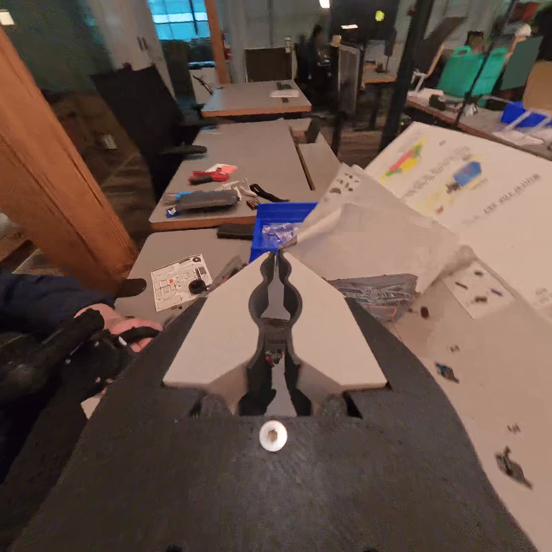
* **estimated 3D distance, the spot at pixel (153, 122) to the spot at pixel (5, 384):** 158.1 cm
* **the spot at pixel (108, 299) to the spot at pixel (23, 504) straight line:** 30.2 cm
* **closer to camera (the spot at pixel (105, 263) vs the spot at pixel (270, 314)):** The spot at pixel (270, 314)
